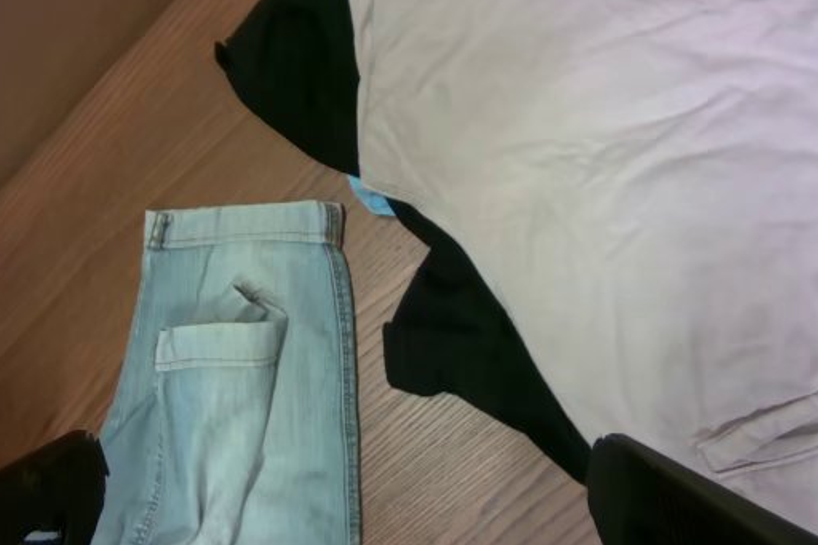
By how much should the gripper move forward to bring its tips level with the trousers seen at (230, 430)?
26.4 cm
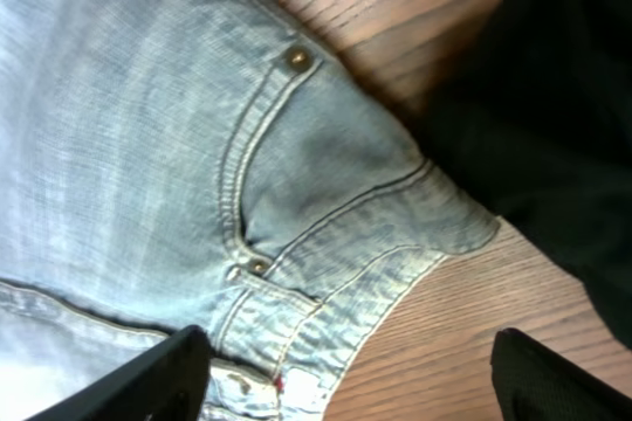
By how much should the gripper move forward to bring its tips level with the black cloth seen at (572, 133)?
5.0 cm
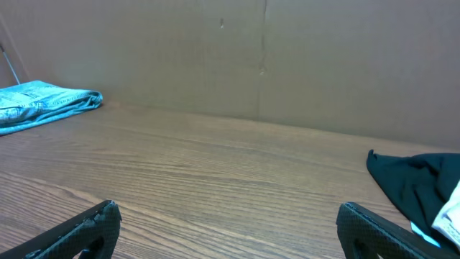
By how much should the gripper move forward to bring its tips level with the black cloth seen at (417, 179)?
25.3 cm
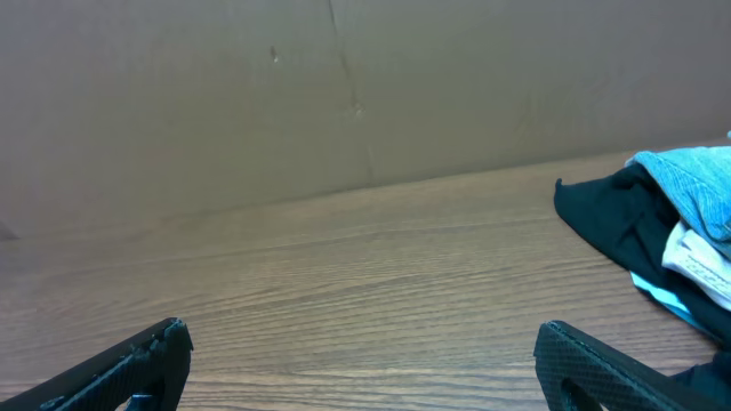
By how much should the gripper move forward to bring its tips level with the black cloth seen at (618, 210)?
30.0 cm
